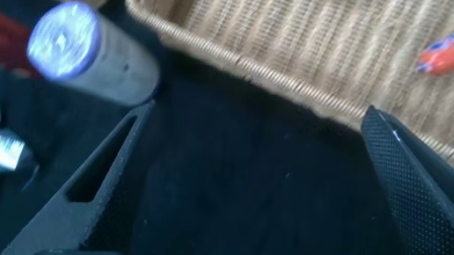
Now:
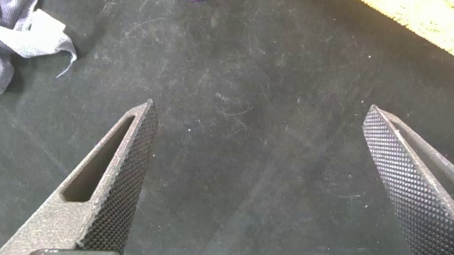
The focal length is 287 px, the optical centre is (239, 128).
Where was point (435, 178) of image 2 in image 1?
on the gripper
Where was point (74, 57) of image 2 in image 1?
[37, 168]
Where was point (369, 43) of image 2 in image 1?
[283, 125]
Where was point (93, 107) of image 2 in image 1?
hidden
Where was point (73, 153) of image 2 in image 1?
out of view
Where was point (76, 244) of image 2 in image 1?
on the gripper
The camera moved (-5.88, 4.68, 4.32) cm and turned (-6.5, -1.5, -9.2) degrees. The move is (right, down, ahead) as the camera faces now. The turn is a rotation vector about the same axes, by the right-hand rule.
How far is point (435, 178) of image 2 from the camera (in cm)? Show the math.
Same point in image 1: it moves with the camera, so can't triangulate
Depth ≈ 8.7 cm
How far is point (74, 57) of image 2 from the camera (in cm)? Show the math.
Same point in image 1: (37, 168)
Lens distortion: small
With the camera's turn undone = (37, 168) rotated by (6.5, 1.5, 9.2) degrees = (47, 103)
Parallax in y = 103 - 57 = 46 px
Pixels from centre = 103 - 128 = -25 px
Depth = (focal length × move down - pixels from centre × move ahead) / parallax = (287 × 4.68 - (-25) × 4.32) / 46 = (1343.16 - (-108)) / 46 = 1451.16 / 46 = 31.5 cm
